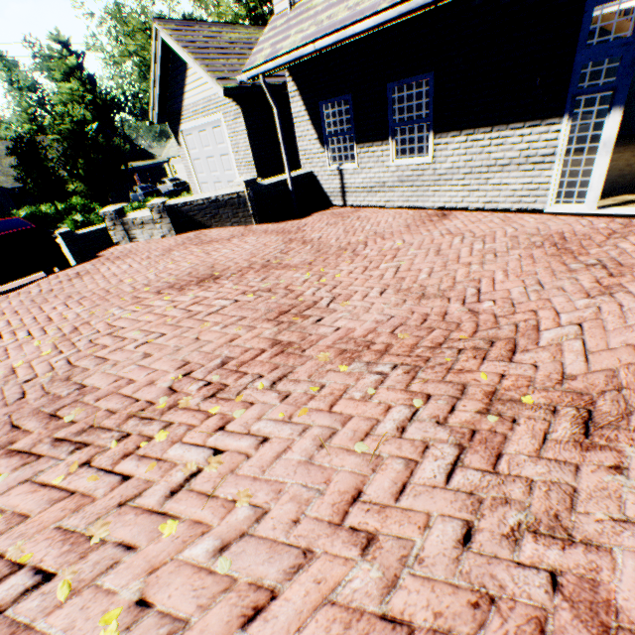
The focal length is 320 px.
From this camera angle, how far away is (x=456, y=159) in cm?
656

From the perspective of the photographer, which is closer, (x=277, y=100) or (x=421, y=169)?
(x=421, y=169)

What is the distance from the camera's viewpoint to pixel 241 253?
20.6 ft

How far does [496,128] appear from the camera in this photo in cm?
587

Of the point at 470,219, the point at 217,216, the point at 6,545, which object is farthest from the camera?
the point at 217,216

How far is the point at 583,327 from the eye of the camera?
119 inches

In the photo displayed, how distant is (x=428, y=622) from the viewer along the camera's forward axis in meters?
1.38

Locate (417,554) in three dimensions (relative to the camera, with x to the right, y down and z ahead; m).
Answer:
(0.50, 1.20, 1.61)

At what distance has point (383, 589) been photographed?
1498mm

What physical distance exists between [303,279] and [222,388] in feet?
7.88

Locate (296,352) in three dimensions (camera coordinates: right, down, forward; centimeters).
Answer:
(-22, 36, 323)

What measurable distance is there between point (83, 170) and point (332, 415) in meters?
19.6

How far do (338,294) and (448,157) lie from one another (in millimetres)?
4580

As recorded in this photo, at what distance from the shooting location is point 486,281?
4074 millimetres

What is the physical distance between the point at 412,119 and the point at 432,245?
3624 millimetres

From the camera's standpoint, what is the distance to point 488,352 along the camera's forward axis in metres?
2.89

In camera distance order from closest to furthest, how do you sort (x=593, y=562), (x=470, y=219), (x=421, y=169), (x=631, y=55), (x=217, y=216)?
(x=593, y=562) → (x=631, y=55) → (x=470, y=219) → (x=421, y=169) → (x=217, y=216)

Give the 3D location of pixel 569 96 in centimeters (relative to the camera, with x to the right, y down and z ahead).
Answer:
(399, -350, 503)

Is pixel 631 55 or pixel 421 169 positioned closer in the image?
pixel 631 55

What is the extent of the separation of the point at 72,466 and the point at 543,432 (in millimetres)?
3313

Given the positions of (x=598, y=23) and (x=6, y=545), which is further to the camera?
(x=598, y=23)

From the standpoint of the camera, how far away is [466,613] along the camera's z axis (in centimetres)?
139

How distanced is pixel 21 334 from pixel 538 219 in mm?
8591
